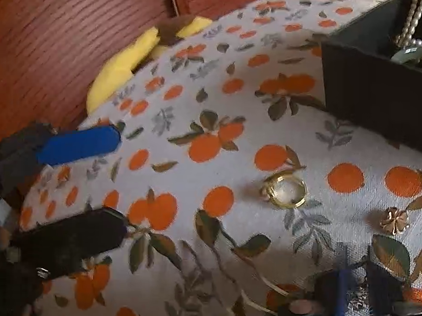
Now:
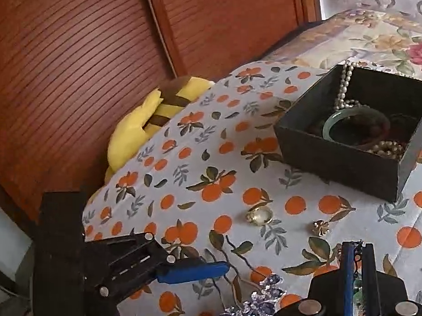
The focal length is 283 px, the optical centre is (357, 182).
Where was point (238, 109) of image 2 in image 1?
[254, 41]
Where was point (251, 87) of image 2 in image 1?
[273, 19]
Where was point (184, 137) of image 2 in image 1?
[176, 73]
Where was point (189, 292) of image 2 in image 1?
[160, 315]
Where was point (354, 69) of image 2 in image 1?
out of view
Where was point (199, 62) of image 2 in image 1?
[207, 9]
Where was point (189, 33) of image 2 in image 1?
out of view
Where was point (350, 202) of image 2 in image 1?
out of view
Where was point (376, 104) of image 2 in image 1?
out of view
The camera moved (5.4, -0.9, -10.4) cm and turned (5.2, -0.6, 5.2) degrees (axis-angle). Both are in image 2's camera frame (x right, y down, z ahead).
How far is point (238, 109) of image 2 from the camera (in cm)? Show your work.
Match in image 1: (254, 41)
Lens distortion: too large to triangulate
Depth ≈ 37.7 cm
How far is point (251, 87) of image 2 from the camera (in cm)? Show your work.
Match in image 1: (273, 19)
Lens distortion: too large to triangulate
Depth ≈ 41.6 cm
